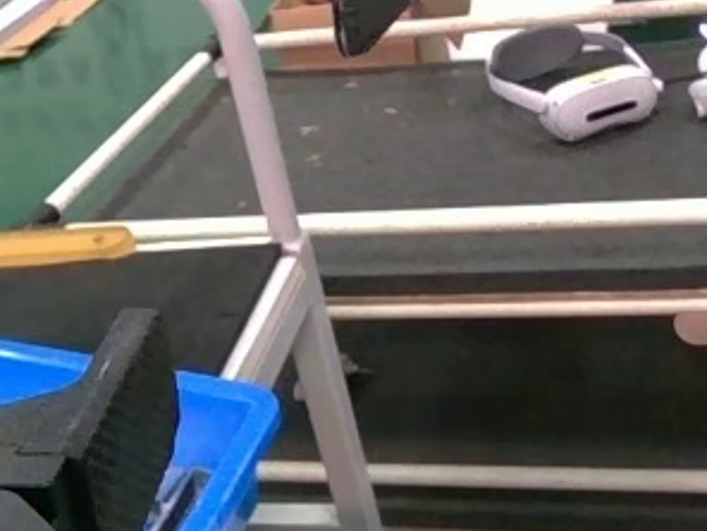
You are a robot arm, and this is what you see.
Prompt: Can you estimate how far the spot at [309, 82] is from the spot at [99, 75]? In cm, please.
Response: ~320.9 centimeters

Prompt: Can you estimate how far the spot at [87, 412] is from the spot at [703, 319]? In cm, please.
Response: ~151.4 centimeters

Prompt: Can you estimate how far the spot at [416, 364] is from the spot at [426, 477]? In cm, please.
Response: ~28.0 centimeters

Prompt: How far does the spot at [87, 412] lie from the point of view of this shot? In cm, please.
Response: ~13.0 centimeters

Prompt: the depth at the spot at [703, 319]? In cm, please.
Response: ~153.5 centimeters

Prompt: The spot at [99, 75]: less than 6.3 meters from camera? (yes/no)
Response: yes

